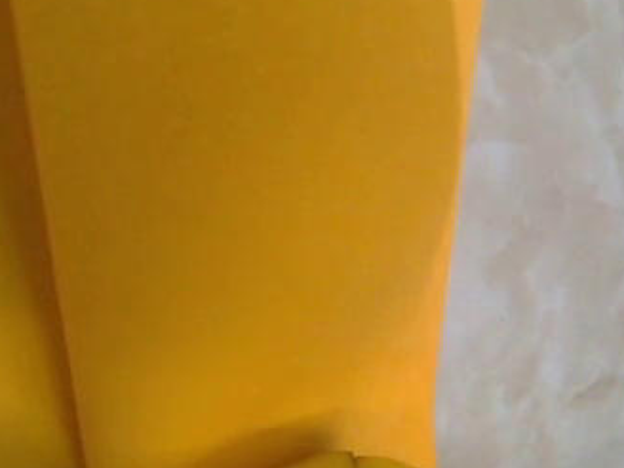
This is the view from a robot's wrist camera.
### Range to pixel (527, 371)? A rough figure will do.
5 inches.

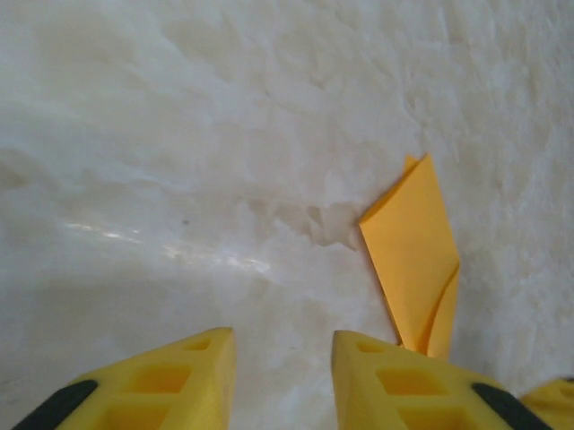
### Range to pixel (343, 366)? A rough figure will do.
3 inches.

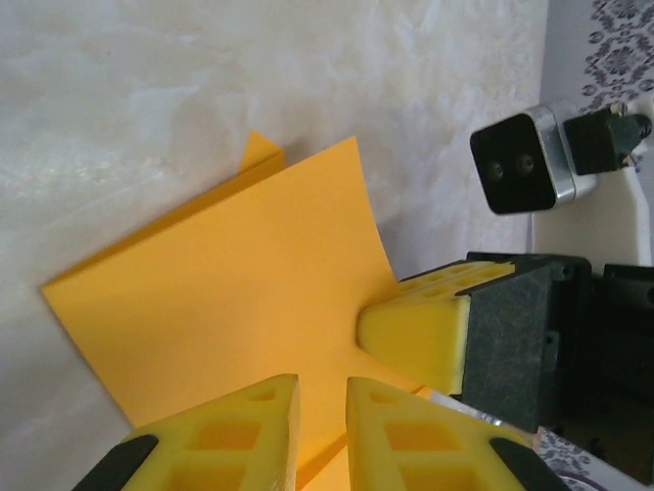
### Range to pixel (552, 289)? A rough figure will do.
6 inches.

